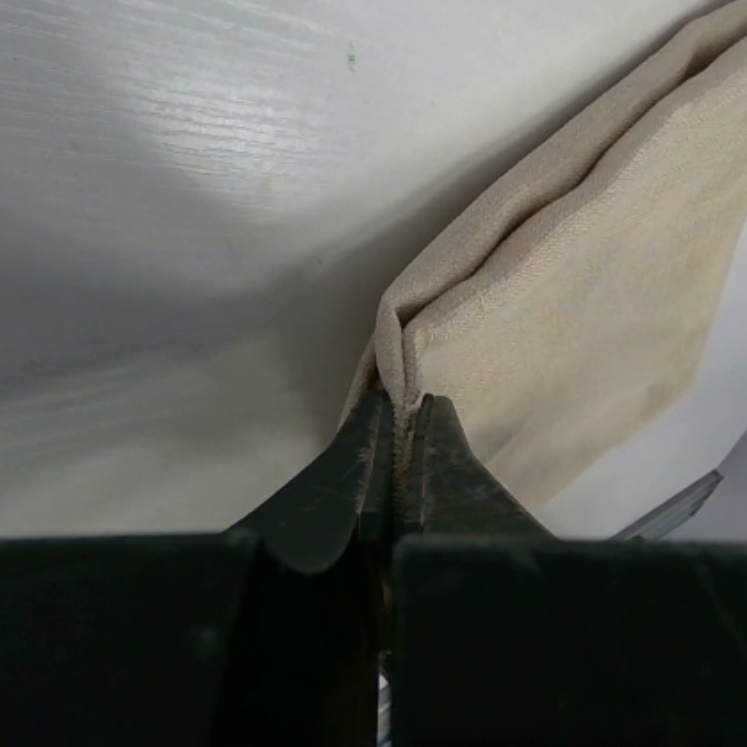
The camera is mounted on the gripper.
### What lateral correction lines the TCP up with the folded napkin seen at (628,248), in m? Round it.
right: 0.07m

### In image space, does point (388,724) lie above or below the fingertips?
below

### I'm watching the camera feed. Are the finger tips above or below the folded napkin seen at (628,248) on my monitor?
below

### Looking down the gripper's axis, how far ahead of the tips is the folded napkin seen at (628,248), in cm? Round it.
8cm

